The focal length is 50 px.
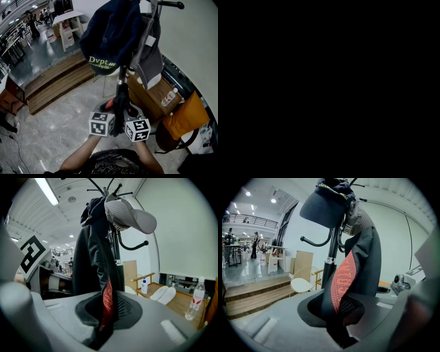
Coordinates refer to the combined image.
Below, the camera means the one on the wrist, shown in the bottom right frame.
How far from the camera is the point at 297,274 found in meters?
1.244

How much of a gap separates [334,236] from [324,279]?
0.164 m

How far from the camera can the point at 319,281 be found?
0.634 metres

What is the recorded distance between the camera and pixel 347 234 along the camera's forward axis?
0.641ft

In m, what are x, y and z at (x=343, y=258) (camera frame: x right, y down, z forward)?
(0.250, -0.121, 0.982)

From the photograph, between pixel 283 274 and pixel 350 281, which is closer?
pixel 350 281

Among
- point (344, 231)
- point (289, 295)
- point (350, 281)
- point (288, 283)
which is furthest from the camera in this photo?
point (288, 283)

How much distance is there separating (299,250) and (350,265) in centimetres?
150.0

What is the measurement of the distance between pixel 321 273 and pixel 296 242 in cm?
132.3

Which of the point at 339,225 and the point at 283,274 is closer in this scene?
the point at 339,225

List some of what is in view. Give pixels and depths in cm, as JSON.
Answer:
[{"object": "white round chair", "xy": [300, 283], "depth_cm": 78.4}]

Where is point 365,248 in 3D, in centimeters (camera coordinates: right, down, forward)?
(6.8, -3.0, 8.8)

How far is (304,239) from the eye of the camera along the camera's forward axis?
186mm

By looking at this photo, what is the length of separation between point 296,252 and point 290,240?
690 millimetres

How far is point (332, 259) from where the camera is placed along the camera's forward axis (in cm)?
18.8

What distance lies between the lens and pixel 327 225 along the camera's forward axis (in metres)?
0.117

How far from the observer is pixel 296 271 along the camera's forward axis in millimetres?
1277

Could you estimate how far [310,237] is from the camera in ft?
3.458
